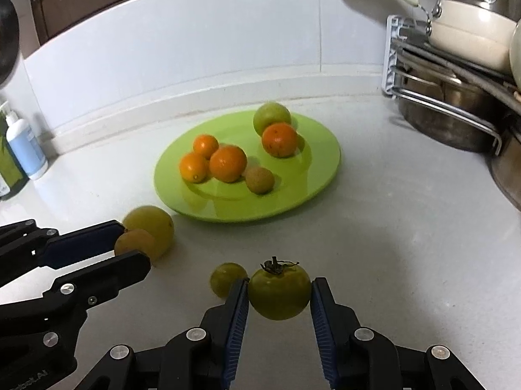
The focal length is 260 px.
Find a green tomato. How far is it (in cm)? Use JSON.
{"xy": [280, 291], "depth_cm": 11.0}
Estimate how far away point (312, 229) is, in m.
0.24
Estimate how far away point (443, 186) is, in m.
0.27
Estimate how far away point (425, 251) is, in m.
0.21
